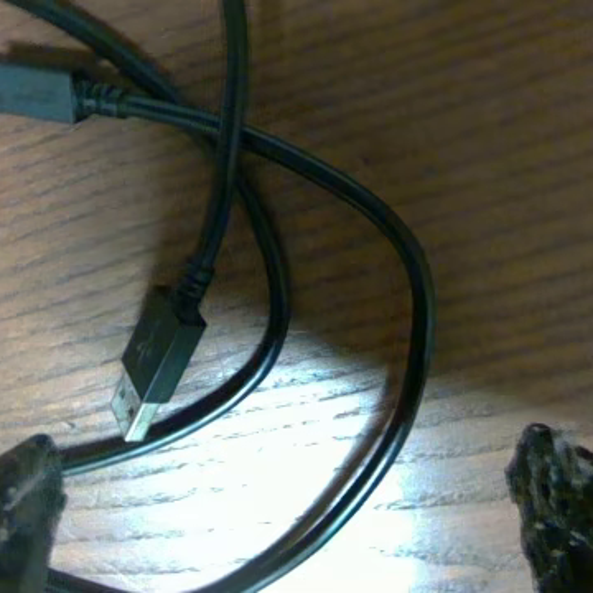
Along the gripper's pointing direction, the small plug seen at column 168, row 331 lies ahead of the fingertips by 0.023 metres.
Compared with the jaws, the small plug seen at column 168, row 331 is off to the left.
